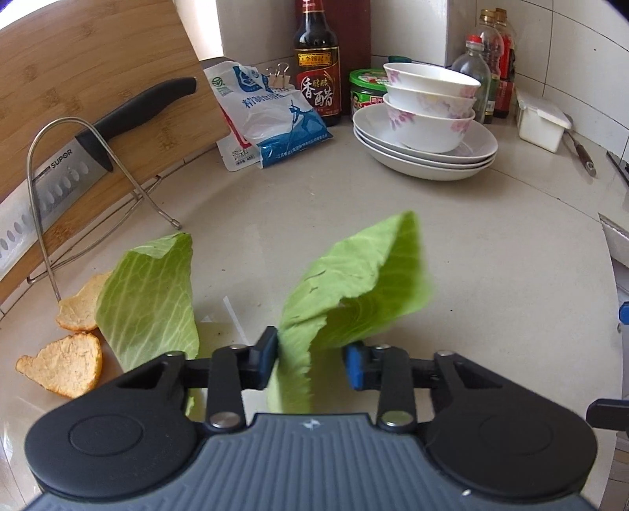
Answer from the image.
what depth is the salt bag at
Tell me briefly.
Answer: That's 12.8 inches.
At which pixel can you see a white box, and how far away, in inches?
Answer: (x=541, y=124), 14.4 inches
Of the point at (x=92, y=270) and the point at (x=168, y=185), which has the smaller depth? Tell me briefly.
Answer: Going with the point at (x=92, y=270).
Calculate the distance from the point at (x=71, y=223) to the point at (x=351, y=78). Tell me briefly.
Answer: approx 16.0 inches
